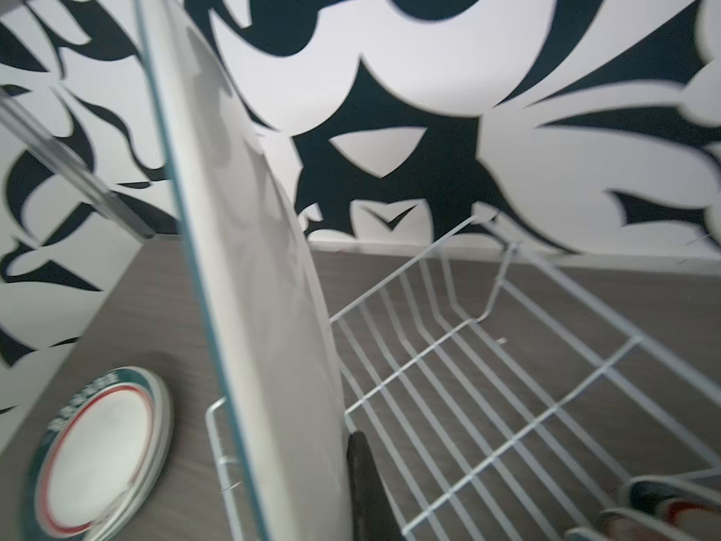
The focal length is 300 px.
How far away does the surface at 68,29 sit from the point where this was shot?
A. 16.9 centimeters
B. 35.9 centimeters
-> B.
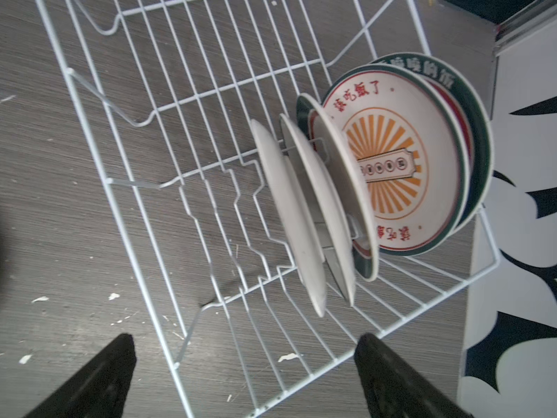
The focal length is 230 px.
How far away does the surface at 15,386 sit from the point where this was shot?
A. 38.2 centimeters
B. 115.1 centimeters
C. 66.3 centimeters
D. 22.0 centimeters
-> D.
